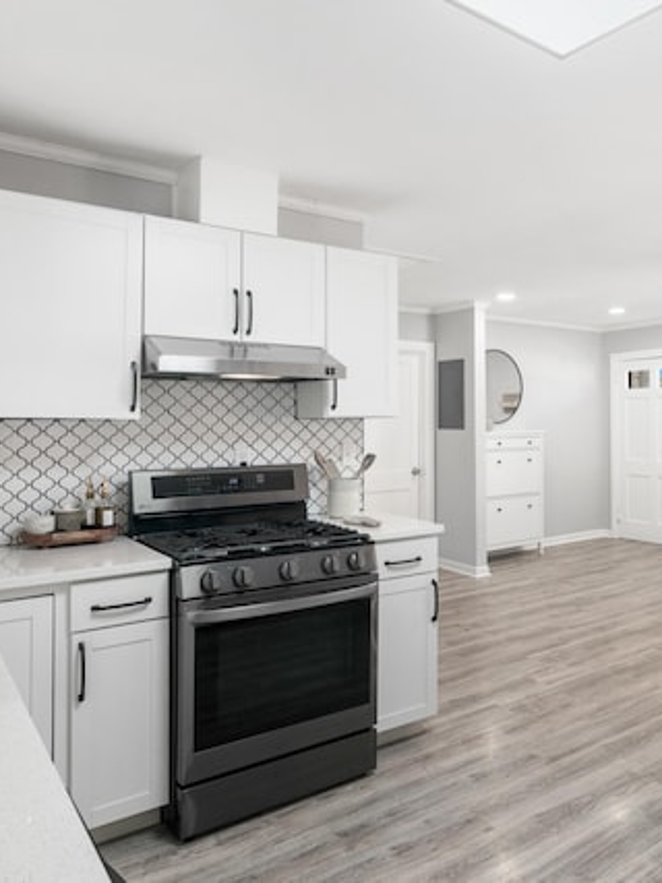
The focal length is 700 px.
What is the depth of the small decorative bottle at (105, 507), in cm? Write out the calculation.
Edge pixels: (104, 481), (104, 528)
Physical span ≈ 18.3 cm
Span in pixels = 528 - 481 = 47 px
Distance = focal length × physical span / span in pixels = 700 × 18.3 / 47 = 272.6 cm
